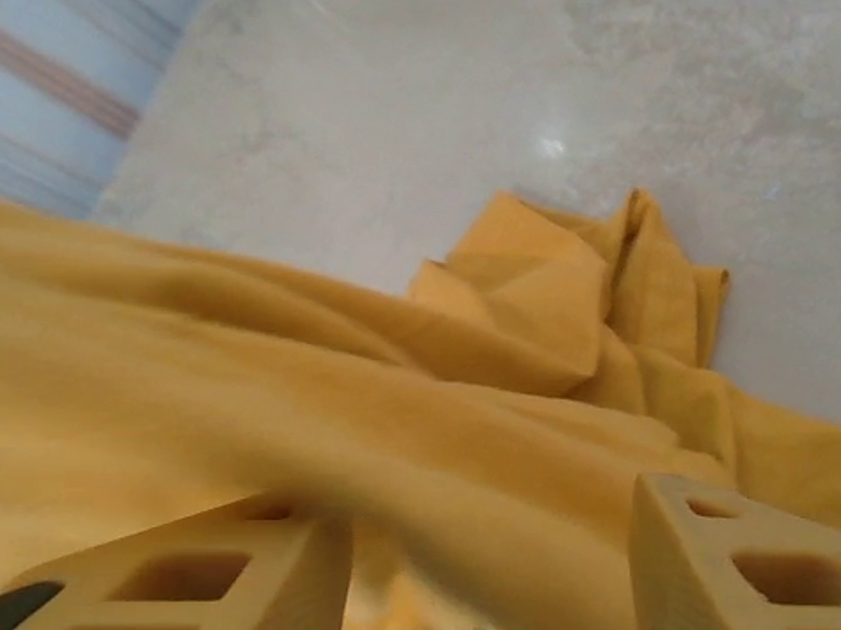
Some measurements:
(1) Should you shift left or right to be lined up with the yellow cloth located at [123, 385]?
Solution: left
